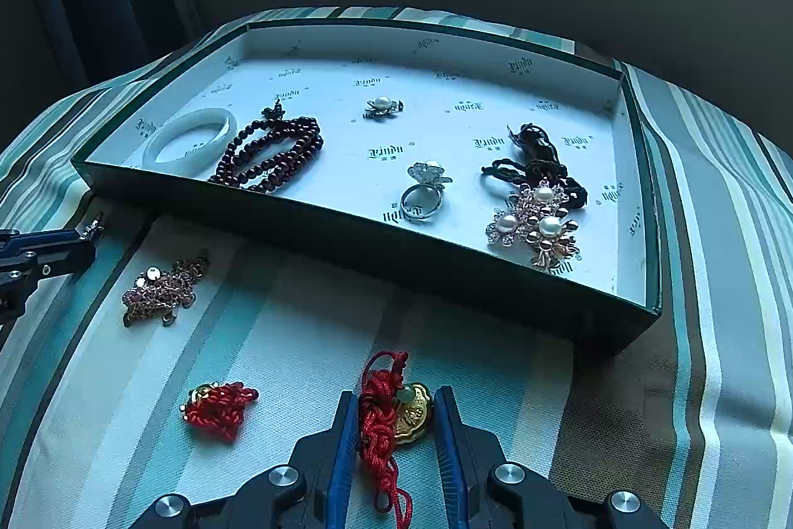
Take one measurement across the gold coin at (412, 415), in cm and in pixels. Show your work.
True span ≈ 2.0 cm
Endpoints: (409, 442), (416, 383)
Apparent span = √((416 - 409)² + (442 - 383)²) = 59 px
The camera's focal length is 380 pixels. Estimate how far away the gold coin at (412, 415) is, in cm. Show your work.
Depth = focal length · true span / apparent span = 380 · 2.0 / 59 = 12.9 cm
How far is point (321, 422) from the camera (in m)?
0.128
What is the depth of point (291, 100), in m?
0.235
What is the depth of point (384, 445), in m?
0.115
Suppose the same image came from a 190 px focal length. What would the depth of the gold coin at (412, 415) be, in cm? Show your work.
Depth = focal length · true span / apparent span = 190 · 2.0 / 59 = 6.4 cm
